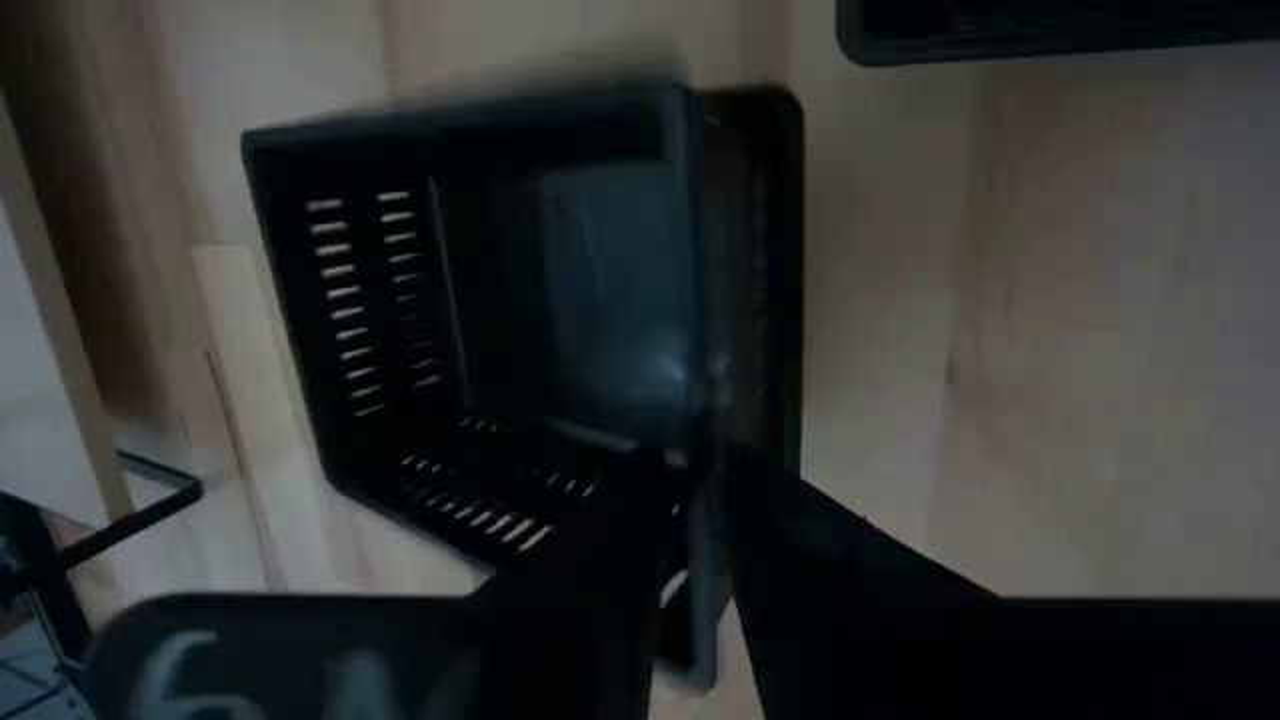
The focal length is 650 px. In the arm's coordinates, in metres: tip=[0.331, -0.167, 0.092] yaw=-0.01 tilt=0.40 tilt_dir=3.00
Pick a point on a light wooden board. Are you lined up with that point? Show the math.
Light wooden board: pixel (61, 471)
Spot straight below the gripper: (806, 339)
Offset right in the image ≈ -0.353 m
Offset up in the image ≈ -0.092 m
Image right, in the arm's axes = (cos(yaw), sin(yaw)) = (cos(-0.01), sin(-0.01)) = (1.000, -0.010)
Image up, in the arm's axes = (-sin(yaw), cos(yaw)) = (0.010, 1.000)
Move = offset right × image right + offset up × image up = -0.353 × (1.000, -0.010) + (-0.092) × (0.010, 1.000) = (-0.354, -0.088) m
New position = tip + move = (0.331, -0.167) + (-0.354, -0.088) = (-0.023, -0.255) m
Distance to move = √((-0.354)² + (-0.088)²) = 0.365 m
Lined up (within 0.02 m)? 0.365 ≥ 0.02, so no
